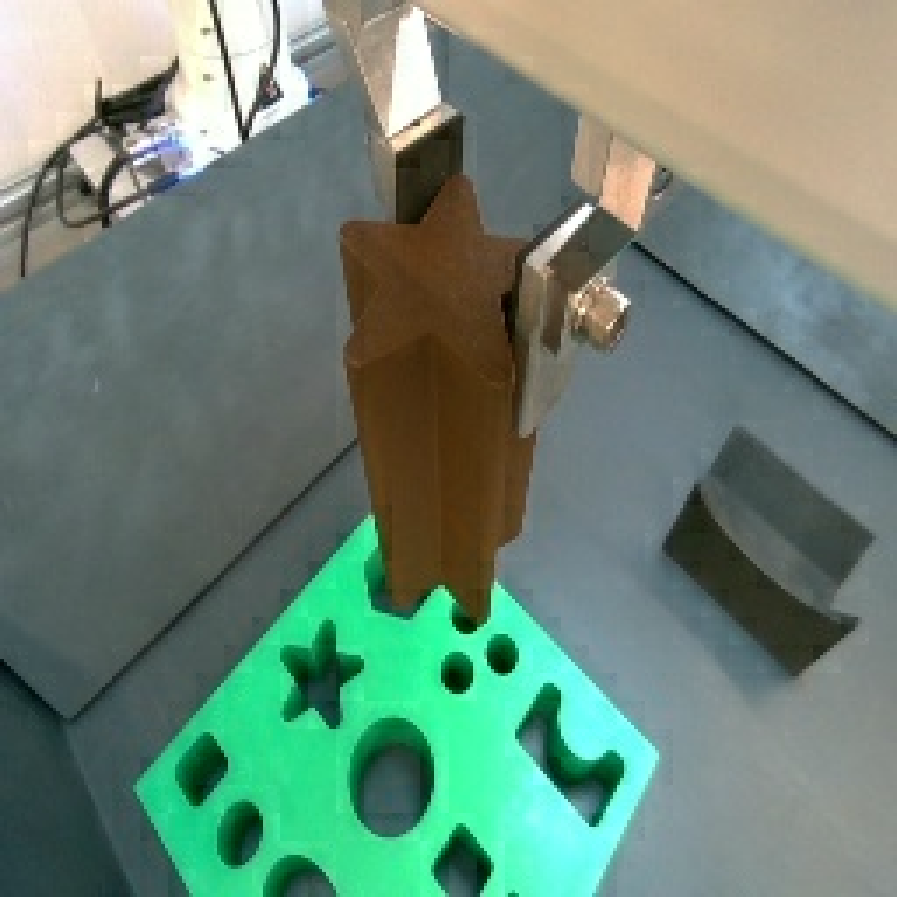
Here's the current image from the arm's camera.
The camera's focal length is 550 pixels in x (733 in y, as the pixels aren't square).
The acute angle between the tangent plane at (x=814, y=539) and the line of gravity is 30 deg.
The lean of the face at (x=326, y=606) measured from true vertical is 89 deg.
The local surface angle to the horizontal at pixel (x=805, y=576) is 3 deg.
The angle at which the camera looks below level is 54 deg.
